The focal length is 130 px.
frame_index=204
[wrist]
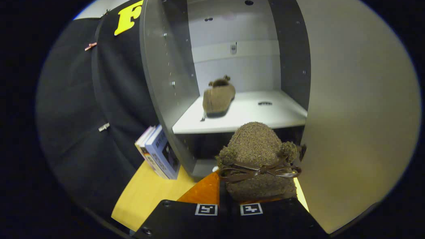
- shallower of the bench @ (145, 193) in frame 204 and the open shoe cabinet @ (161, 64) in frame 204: the open shoe cabinet
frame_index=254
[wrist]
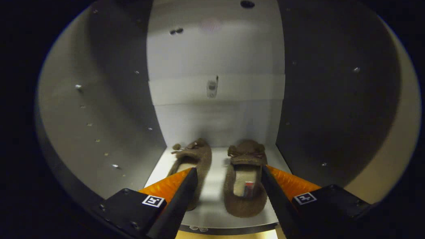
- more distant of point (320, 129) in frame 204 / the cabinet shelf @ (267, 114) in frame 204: the cabinet shelf @ (267, 114) in frame 204
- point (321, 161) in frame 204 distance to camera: 19.4 cm
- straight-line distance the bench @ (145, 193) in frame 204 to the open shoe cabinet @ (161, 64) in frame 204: 59.2 cm
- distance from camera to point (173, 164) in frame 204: 54.8 cm
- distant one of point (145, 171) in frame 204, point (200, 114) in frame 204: point (145, 171) in frame 204
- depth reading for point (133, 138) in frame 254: 25.1 cm
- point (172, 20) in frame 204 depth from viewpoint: 29.3 cm
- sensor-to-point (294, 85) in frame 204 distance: 33.5 cm
